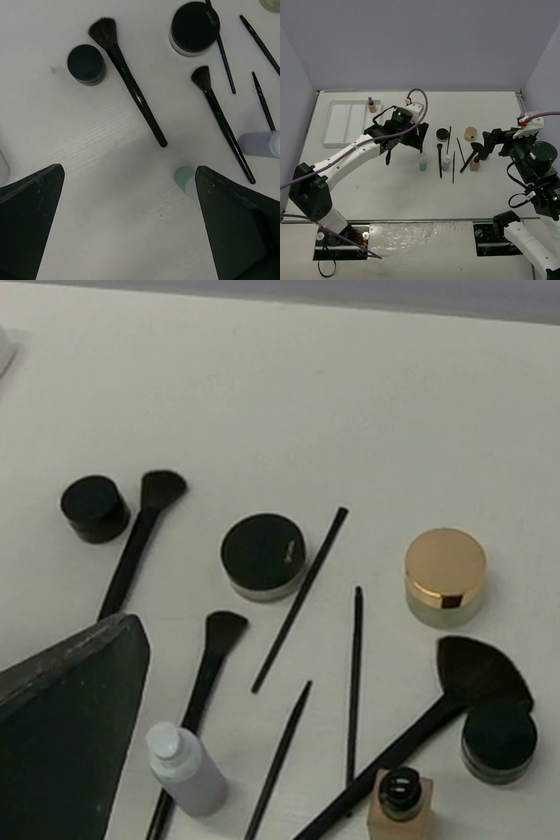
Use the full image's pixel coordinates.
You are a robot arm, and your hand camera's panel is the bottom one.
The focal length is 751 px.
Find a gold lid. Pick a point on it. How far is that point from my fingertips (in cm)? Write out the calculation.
Where the fingertips would meet: at (364, 628), depth ≈ 14.9 cm
Gold lid: at (444, 569), depth ≈ 50.3 cm
Ahead = object depth - fingertip depth = 50.3 - 14.9 = 35.4 cm
Right of the fingertips ≈ 5.5 cm
Down from the fingertips ≈ 1.0 cm
Total distance = sqrt(ahead^2 + right^2 + down^2) = sqrt(35.4^2 + 5.5^2 + 1.0^2) = 35.8 cm
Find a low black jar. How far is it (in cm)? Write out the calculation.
Pixel: (496, 736)
Opposite edges: (499, 700), (499, 784)
Span in the image = 784 - 700 = 84 px
Actual span ≈ 5.0 cm
Depth = focal length * actual span / span in the image = 751 * 5.0 / 84 = 44.7 cm
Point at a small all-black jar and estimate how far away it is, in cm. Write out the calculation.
Pixel: (93, 508)
Opposite edges: (77, 479), (115, 539)
Span in the image = sqrt((115 - 77)^2 + (539 - 479)^2) = 71 px
Actual span ≈ 5.4 cm
Depth = focal length * actual span / span in the image = 751 * 5.4 / 71 = 57.1 cm
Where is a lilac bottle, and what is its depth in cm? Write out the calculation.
Pixel: (188, 774)
Opposite edges: (159, 784), (208, 754)
Span in the image = sqrt((208 - 159)^2 + (784 - 754)^2) = 57 px
Actual span ≈ 3.0 cm
Depth = focal length * actual span / span in the image = 751 * 3.0 / 57 = 39.5 cm
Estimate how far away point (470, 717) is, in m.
0.458
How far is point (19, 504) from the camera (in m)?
0.608
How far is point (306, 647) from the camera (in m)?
0.524
